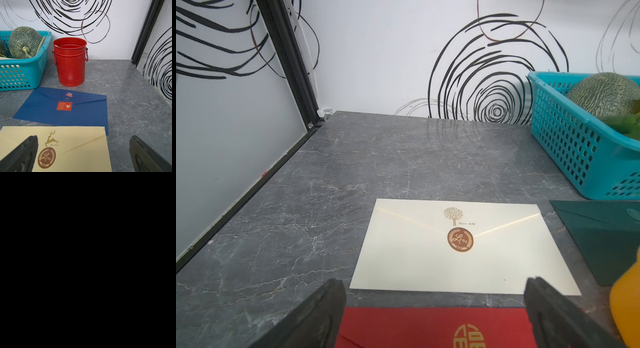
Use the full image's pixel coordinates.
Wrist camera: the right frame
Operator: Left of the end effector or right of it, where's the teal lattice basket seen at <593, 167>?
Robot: right
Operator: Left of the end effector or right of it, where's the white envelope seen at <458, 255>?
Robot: right
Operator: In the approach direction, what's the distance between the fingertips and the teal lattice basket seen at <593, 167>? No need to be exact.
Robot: 17 centimetres
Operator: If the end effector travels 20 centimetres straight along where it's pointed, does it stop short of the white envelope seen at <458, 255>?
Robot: nope
